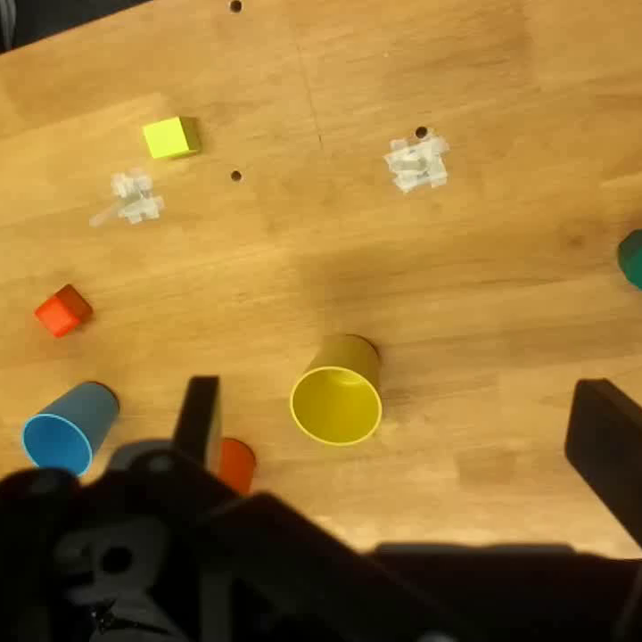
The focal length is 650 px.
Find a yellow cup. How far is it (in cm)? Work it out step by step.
Location: (336, 402)
Endpoints: (336, 335), (336, 444)
Size in the image = 444 - 335 = 109 px
Physical size ≈ 9.7 cm
Depth = focal length * physical size / size in the image = 650 * 9.7 / 109 = 57.8 cm
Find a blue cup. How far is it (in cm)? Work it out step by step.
Location: (67, 429)
Endpoints: (42, 410), (102, 443)
Size in the image = sqrt((102 - 42)^2 + (443 - 410)^2) = 68 px
Physical size ≈ 6.7 cm
Depth = focal length * physical size / size in the image = 650 * 6.7 / 68 = 64.0 cm
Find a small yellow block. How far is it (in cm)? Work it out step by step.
Location: (170, 135)
Endpoints: (147, 144), (196, 132)
Size in the image = sqrt((196 - 147)^2 + (144 - 132)^2) = 50 px
Physical size ≈ 4.2 cm
Depth = focal length * physical size / size in the image = 650 * 4.2 / 50 = 54.6 cm
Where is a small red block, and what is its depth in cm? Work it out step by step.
Location: (63, 310)
Endpoints: (46, 326), (81, 297)
Size in the image = sqrt((81 - 46)^2 + (326 - 297)^2) = 45 px
Physical size ≈ 4.5 cm
Depth = focal length * physical size / size in the image = 650 * 4.5 / 45 = 65.0 cm
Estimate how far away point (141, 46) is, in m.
0.541
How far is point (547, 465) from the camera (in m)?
0.614
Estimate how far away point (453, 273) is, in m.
0.557
